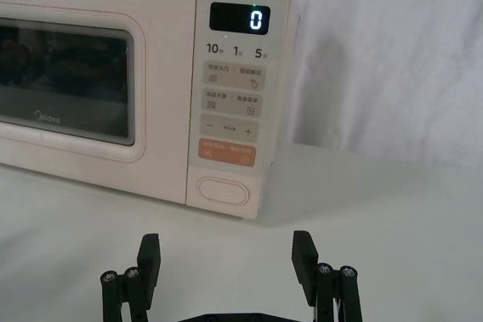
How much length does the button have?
5.6 cm
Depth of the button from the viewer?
35.7 cm
